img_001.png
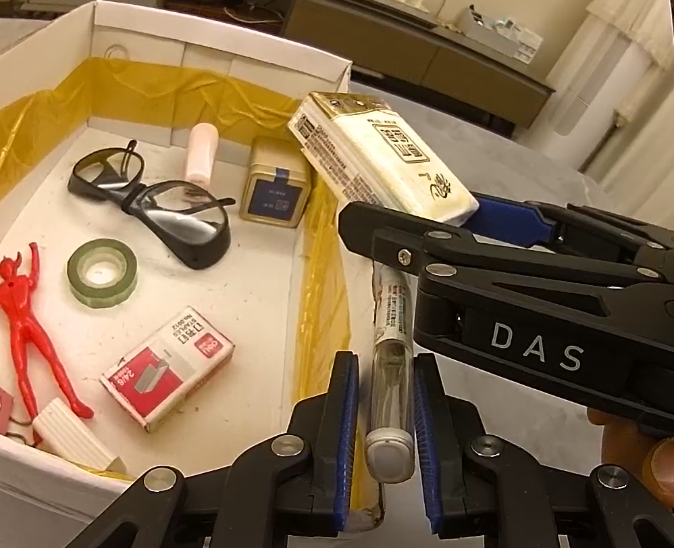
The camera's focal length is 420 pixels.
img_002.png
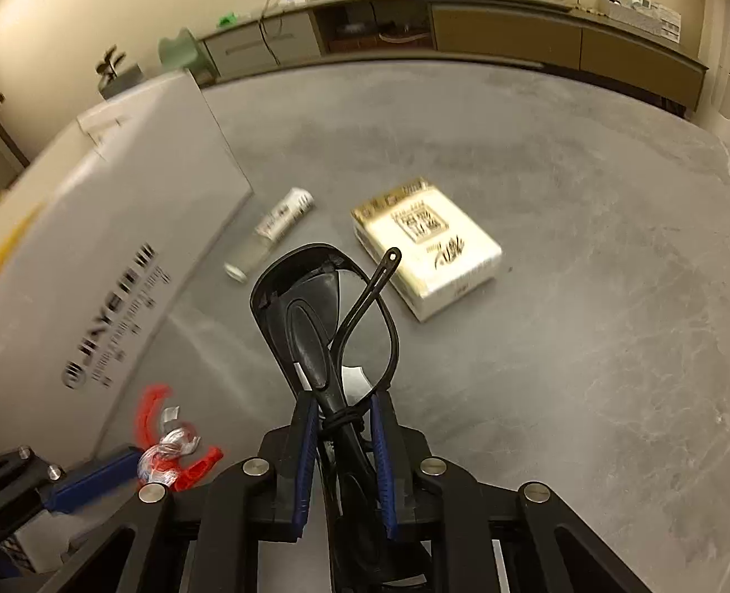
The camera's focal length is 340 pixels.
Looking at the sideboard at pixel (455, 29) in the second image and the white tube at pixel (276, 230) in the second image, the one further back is the sideboard.
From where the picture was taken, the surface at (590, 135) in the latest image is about 10.0 inches away.
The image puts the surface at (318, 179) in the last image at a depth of 10.6 inches.
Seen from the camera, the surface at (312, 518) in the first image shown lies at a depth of 2.6 inches.
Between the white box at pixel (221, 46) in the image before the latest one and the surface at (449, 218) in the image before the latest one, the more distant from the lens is the white box at pixel (221, 46) in the image before the latest one.
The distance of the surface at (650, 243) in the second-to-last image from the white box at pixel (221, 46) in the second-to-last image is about 11.6 inches.
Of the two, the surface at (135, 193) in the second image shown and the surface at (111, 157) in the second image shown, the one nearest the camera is the surface at (111, 157) in the second image shown.
